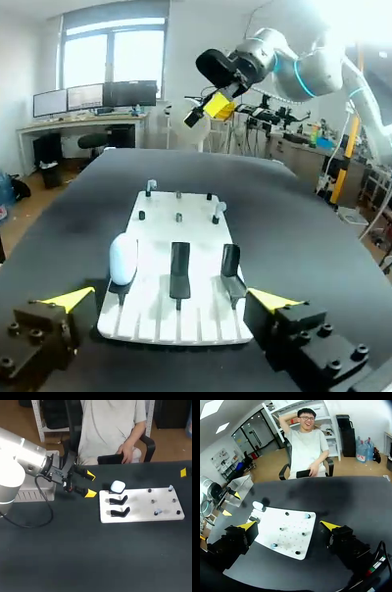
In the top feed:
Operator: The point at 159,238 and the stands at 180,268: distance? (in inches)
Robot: 3.2 in
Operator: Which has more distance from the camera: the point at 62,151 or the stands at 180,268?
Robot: the point at 62,151
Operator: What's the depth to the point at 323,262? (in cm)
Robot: 28.0 cm
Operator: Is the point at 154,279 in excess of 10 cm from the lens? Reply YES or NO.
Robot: YES
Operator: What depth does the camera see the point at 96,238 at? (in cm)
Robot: 27.5 cm
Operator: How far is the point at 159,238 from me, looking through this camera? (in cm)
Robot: 28.5 cm
